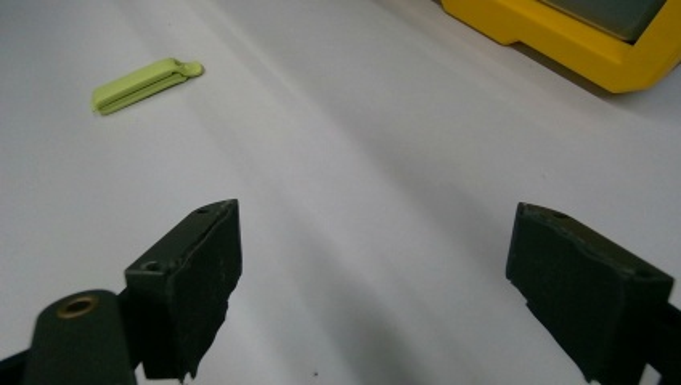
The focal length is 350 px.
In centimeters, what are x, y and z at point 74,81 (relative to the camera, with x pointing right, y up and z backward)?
(-18.0, 7.5, -23.4)

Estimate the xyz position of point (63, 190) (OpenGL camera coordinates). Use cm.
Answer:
(-14.9, 0.1, -18.6)

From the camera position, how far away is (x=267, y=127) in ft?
0.646

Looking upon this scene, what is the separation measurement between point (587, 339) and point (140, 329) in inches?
3.38

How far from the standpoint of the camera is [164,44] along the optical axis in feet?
0.812

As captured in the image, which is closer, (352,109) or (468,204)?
(468,204)

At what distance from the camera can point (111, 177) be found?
18.8cm

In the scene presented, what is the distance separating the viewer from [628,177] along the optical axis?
0.162 m

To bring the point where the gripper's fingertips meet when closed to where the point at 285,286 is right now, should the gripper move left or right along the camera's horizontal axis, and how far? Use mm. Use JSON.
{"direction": "left", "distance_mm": 32}

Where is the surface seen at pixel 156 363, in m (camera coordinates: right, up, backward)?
(-0.033, -0.031, -0.063)

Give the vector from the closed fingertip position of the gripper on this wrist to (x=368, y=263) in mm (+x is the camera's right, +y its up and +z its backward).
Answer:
(3, -24, -38)

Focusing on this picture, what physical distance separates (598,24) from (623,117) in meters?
0.050

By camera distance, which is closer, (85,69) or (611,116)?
(611,116)

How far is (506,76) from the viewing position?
20.2 centimetres

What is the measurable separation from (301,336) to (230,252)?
7.5cm

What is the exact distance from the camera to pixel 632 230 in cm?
14.8

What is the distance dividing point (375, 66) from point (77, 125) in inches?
7.29

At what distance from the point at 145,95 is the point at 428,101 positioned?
0.171 meters

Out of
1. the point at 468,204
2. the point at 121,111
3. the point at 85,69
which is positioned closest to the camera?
the point at 468,204

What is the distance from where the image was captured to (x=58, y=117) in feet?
0.709

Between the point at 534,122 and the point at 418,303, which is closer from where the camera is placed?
the point at 418,303

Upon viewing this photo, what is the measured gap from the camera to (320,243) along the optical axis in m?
0.158

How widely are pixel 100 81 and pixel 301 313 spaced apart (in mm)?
210

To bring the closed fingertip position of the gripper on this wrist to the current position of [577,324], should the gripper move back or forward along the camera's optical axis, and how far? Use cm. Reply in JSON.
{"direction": "back", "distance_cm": 4.0}

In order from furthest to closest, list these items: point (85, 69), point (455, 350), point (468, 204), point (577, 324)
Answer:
point (85, 69)
point (468, 204)
point (455, 350)
point (577, 324)

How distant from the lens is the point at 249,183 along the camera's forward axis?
178 millimetres

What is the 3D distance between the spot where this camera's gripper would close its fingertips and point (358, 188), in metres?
0.059
